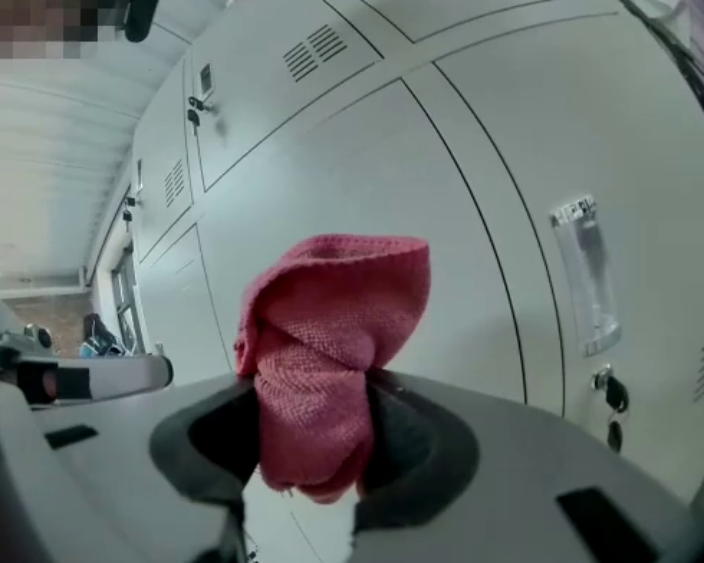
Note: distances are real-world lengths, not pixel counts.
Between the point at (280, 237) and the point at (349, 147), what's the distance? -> I'd say 10.2 cm.
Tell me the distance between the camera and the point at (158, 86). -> Depth: 73.2 cm.
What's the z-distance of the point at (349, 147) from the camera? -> It's roughly 16.2 cm from the lens.
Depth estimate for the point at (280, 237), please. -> The depth is 19.3 cm.
